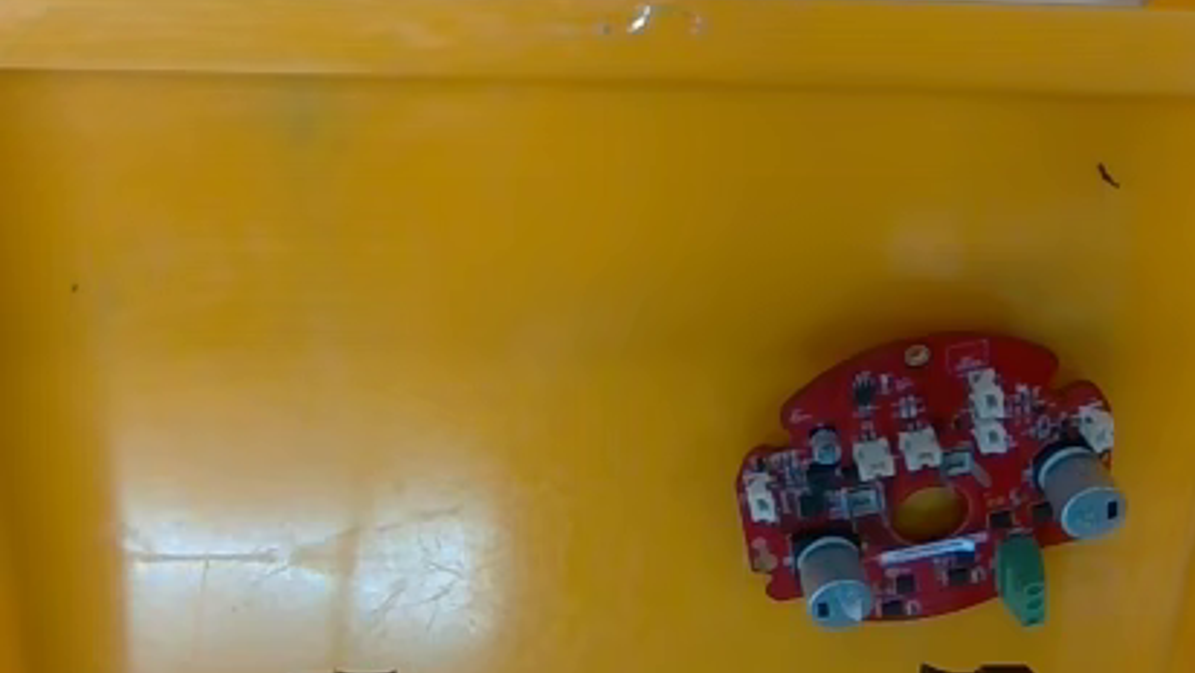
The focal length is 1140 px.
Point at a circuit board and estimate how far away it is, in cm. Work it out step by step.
Location: (970, 433)
Endpoints: (743, 513), (1112, 439)
Apparent size = √((1112 − 743)² + (513 − 439)²) = 376 px
Actual size ≈ 8.9 cm
Distance from the camera = focal length × actual size ÷ apparent size = 1140 × 8.9 ÷ 376 = 27.0 cm
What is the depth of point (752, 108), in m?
0.25
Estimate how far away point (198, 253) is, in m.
0.25
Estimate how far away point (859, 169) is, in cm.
25.7
